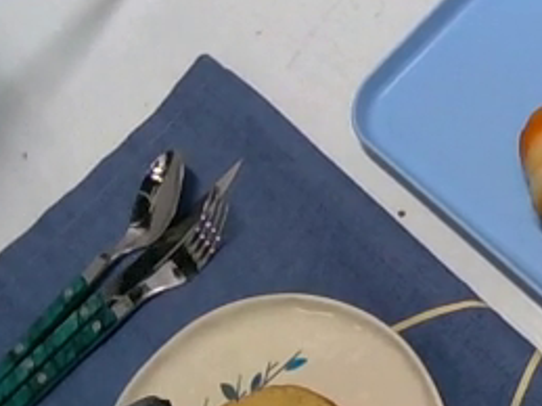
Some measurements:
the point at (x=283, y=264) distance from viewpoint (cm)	46.8
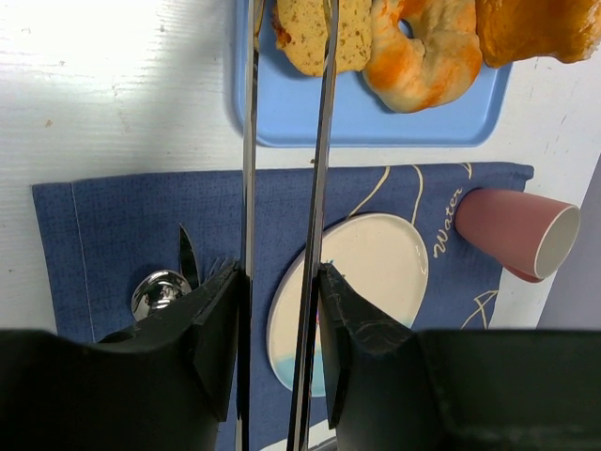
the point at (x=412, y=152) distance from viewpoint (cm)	35.7
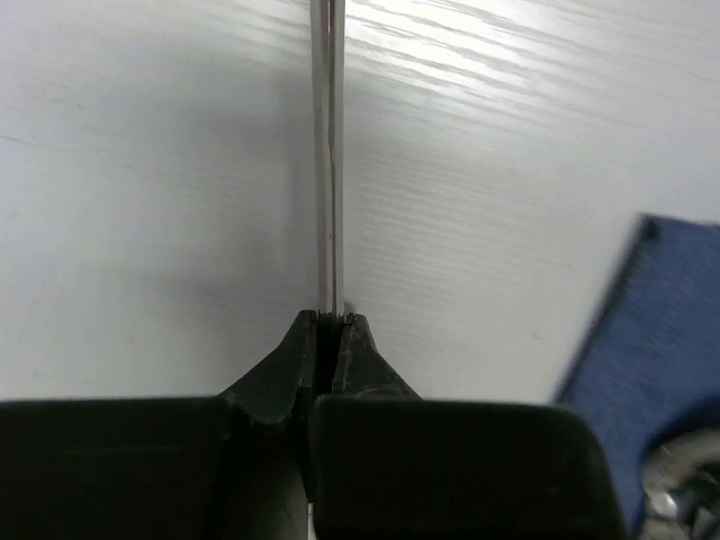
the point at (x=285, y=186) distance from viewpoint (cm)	13.2
